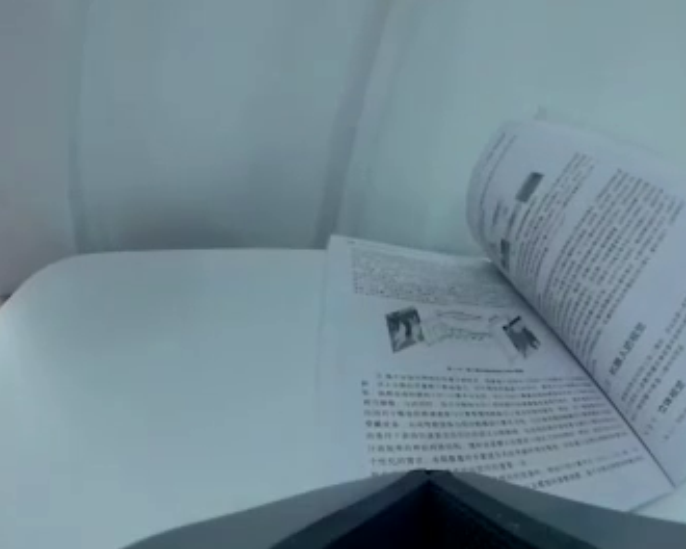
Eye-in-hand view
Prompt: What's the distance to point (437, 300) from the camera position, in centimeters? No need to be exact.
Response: 23 cm

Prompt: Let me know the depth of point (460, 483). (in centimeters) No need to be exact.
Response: 8 cm

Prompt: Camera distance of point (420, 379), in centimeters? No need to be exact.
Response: 16 cm

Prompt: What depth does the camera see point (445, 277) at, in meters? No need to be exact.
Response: 0.26 m

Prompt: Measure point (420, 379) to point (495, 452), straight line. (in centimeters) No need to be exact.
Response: 6 cm

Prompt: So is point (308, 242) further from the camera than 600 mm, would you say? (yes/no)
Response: no

